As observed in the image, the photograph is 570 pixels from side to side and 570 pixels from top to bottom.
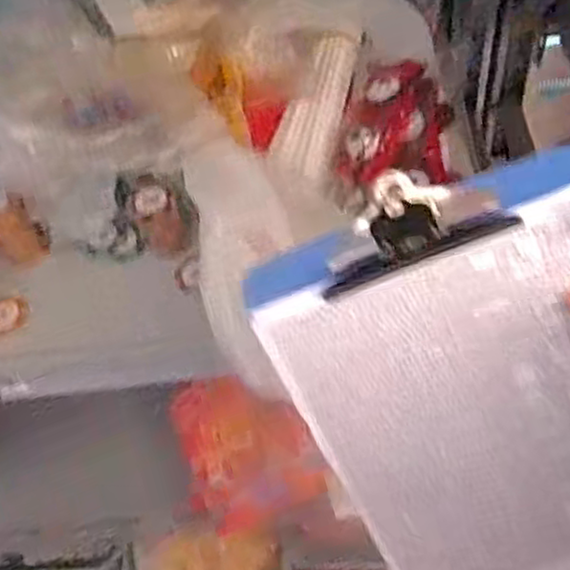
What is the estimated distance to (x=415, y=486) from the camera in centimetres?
48.1

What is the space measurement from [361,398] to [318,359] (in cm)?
3.9

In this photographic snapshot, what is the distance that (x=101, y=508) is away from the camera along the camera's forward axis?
4.828 feet

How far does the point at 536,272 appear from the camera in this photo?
40.4 cm

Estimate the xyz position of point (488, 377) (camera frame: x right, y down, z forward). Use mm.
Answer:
(124, 56, 435)

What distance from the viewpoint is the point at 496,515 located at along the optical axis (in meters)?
0.491

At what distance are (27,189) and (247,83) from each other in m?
0.250

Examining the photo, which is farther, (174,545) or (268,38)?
(174,545)

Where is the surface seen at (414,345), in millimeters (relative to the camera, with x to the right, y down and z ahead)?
(78, 36, 431)

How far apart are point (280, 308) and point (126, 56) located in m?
0.340

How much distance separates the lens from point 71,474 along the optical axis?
1.466 meters

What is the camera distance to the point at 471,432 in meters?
0.459

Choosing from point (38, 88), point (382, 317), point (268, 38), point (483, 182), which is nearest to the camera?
point (483, 182)

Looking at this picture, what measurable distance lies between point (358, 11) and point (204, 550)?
93.4 centimetres

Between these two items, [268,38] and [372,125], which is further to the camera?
[268,38]

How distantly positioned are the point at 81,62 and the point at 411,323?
1.258 ft

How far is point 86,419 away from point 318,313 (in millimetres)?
1167

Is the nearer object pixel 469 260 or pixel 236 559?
pixel 469 260

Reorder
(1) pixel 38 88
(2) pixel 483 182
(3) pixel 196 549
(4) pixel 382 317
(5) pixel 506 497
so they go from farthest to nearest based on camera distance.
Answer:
(3) pixel 196 549 → (1) pixel 38 88 → (5) pixel 506 497 → (4) pixel 382 317 → (2) pixel 483 182

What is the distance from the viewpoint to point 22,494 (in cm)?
143.4

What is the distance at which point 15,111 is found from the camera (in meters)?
0.593

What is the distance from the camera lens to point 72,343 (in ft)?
2.125

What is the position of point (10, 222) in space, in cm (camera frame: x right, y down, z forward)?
(-23.2, -5.4, 63.0)
